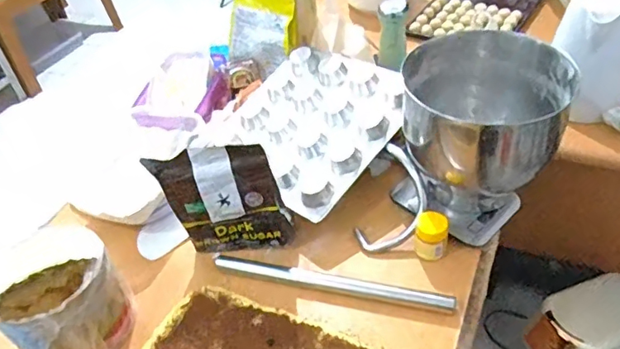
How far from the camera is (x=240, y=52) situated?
3.588 ft

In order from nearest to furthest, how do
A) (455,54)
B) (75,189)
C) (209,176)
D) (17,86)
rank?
(209,176) → (455,54) → (75,189) → (17,86)

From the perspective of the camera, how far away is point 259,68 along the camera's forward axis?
1.09m

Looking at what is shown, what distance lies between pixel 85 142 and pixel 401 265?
1.70 metres

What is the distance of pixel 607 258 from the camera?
4.212 ft

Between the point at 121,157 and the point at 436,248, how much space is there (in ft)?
5.32

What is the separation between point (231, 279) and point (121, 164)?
1.46m

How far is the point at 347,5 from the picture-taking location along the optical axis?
4.432ft

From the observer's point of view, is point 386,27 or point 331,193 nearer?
point 331,193

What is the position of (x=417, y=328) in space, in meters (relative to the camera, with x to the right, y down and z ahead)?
(0.141, 0.203, 0.696)

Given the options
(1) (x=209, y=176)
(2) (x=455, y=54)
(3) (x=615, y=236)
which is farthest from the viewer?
(3) (x=615, y=236)

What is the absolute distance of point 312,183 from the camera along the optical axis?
32.38 inches

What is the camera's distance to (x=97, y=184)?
2.07 m

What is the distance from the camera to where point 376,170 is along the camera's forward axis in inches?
35.09

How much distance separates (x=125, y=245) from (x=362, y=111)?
0.45 meters

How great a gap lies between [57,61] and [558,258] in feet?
7.90

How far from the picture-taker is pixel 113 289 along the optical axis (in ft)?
2.32

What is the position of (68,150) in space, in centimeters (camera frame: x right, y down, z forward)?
(-96.0, -9.4, 210.2)

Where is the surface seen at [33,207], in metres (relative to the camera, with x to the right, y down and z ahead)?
(-1.067, 0.129, 2.041)

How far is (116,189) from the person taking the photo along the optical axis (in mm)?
2079

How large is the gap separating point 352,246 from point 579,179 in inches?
27.68

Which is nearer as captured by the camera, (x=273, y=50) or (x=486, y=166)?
(x=486, y=166)

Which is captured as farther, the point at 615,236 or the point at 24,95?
the point at 24,95
